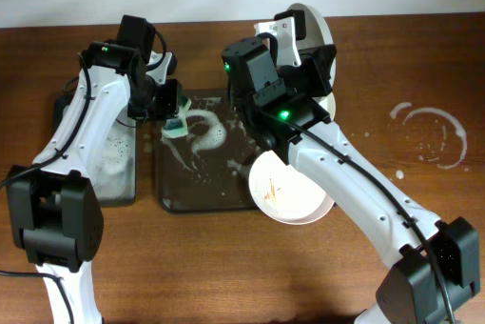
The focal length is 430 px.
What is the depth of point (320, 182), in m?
0.523
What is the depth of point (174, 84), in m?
0.775
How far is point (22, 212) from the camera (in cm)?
50.3
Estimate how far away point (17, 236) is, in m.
0.521
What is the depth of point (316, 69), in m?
0.620
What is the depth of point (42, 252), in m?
0.530
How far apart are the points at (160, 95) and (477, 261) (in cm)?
52.5
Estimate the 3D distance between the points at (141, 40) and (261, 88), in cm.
24.1
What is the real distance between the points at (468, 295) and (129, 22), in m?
0.584
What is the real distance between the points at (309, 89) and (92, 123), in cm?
31.9
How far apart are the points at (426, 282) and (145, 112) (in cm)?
52.9
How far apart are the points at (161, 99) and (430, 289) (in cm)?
50.9
